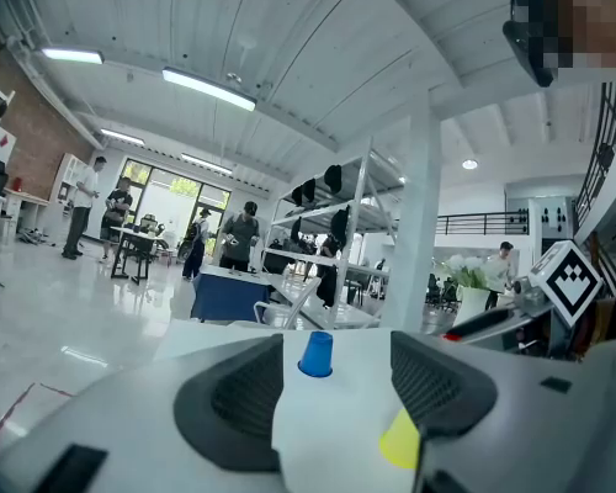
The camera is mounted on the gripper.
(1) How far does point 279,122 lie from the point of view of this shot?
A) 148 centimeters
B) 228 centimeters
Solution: B
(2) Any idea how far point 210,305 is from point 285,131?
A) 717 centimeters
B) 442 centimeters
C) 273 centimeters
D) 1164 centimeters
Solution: C
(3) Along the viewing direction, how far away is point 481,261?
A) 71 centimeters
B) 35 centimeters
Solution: B
